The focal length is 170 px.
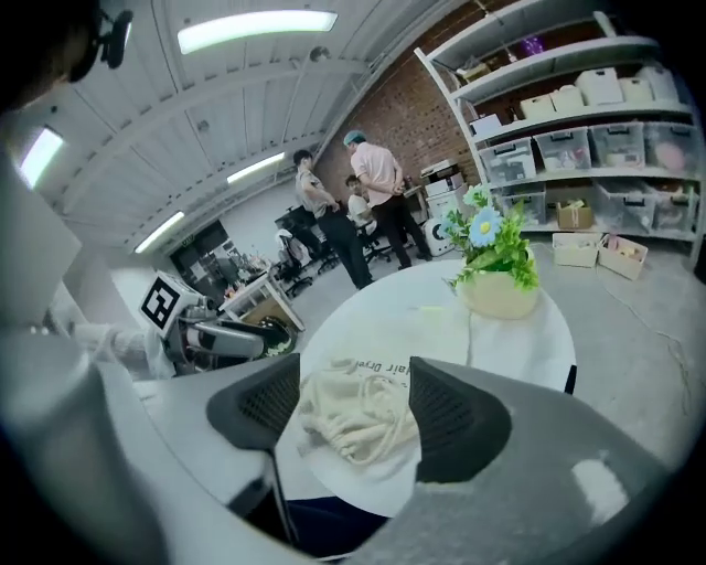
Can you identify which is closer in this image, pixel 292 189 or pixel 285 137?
pixel 285 137

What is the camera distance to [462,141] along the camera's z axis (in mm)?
1416

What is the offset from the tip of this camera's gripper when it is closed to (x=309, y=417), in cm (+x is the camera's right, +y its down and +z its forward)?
(-5.6, 15.5, 8.9)

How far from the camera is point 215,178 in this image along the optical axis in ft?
7.548

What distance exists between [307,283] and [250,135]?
289.4 centimetres

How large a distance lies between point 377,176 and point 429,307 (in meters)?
1.447

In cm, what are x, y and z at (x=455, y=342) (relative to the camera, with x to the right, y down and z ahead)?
(14.2, 9.3, 20.1)

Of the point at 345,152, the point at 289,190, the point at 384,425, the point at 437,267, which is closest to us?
the point at 384,425

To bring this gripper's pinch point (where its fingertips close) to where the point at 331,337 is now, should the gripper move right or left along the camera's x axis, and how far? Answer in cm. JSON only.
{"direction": "left", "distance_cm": 4.1}

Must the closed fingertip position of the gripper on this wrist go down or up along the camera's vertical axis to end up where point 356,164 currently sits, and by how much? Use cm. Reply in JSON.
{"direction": "up", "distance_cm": 106.2}

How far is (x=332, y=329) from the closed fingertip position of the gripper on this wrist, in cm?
29.5

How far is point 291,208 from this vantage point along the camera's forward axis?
427.8 centimetres

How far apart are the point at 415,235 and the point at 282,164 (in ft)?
12.185

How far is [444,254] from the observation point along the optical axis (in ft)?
5.598

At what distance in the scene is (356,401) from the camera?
0.194 metres

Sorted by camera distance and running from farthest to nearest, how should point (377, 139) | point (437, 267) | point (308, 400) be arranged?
point (377, 139)
point (437, 267)
point (308, 400)

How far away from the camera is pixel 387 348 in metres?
0.258

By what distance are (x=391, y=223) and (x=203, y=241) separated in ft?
15.098

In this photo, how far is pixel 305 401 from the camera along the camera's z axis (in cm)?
22.4

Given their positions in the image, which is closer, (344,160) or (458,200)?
(458,200)

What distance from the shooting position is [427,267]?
418 millimetres

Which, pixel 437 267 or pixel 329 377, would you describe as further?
pixel 437 267

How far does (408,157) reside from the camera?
2.098 m

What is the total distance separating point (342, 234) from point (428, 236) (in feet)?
3.053

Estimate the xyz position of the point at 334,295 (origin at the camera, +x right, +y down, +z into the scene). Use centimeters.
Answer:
(-24.4, 26.7, 222.9)

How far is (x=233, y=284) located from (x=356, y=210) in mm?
1795

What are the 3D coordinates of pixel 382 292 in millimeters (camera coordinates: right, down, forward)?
(77, 46, 427)
